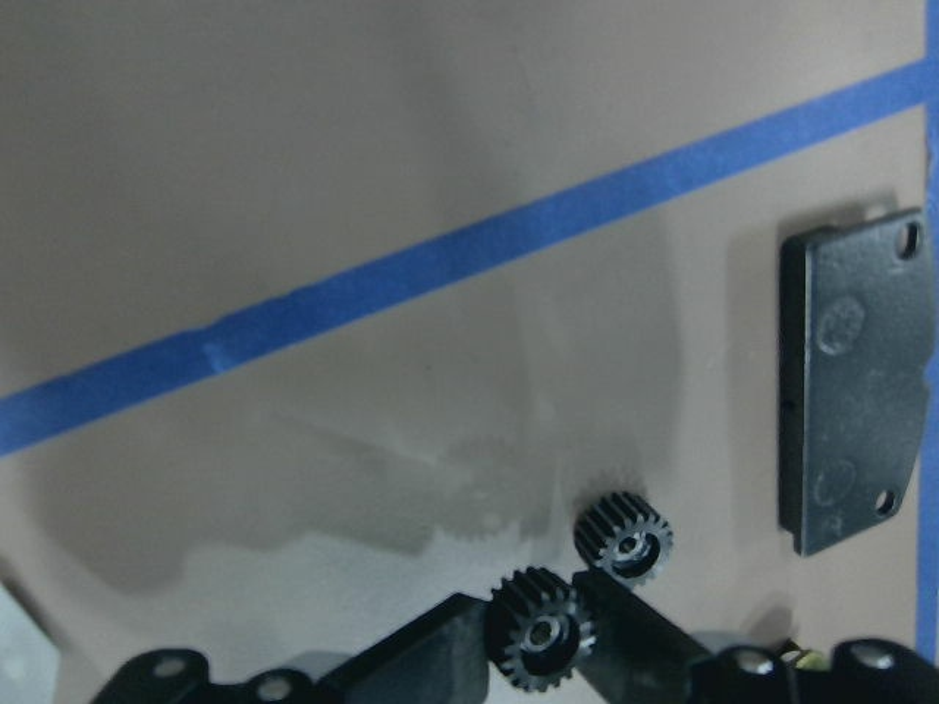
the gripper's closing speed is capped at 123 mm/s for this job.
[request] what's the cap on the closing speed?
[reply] 123 mm/s
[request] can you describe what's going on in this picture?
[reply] a gripper is holding a small dark gear over a grayish surface, with another similar gear sitting right by it. blue tape strips cross the surface, and a flat dark plate with holes in it lies off to the right. part of a pale object peeks in at the lower left.
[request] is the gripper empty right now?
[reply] no, it's holding something
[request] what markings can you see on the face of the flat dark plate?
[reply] it has faint round marks on its face, one toward the upper part and one toward the lower part.
